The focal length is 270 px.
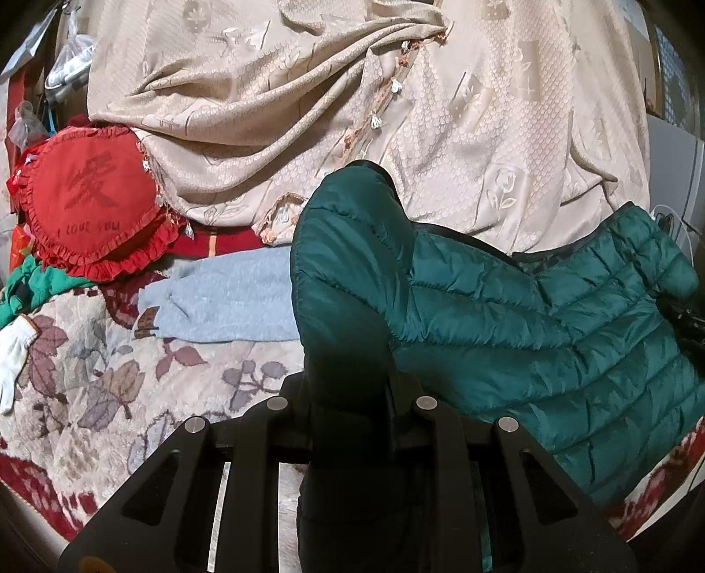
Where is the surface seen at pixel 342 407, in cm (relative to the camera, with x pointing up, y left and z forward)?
(-4.1, 0.2, 8.9)

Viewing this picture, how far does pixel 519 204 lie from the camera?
43.1cm

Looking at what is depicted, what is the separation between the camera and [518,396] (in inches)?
5.59

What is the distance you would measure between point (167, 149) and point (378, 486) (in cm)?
54.9

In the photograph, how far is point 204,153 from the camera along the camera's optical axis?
0.404 m

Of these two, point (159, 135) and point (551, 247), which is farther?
point (551, 247)

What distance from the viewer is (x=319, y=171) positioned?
42.9 centimetres

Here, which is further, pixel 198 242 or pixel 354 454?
pixel 198 242

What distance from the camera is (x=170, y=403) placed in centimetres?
22.7

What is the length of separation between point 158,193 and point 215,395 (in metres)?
0.375

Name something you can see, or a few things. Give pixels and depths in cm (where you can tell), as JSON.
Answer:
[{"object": "dark green quilted puffer jacket", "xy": [551, 335]}, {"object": "folded light blue garment", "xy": [225, 300], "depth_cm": 34.8}, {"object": "white glove", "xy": [16, 353]}, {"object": "floral bedspread", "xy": [88, 388]}, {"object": "big beige patterned cloth", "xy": [353, 115], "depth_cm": 40.6}, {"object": "red heart cushion", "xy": [93, 203]}]

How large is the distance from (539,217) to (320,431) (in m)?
0.536

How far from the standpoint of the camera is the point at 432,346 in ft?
0.480

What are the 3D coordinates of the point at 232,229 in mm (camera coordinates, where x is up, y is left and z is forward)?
(106, 205, 439)

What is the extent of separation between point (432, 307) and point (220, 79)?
53.9cm

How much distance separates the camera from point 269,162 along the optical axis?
1.350 feet

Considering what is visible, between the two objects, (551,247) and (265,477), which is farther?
(551,247)

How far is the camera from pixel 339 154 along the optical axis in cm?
42.0
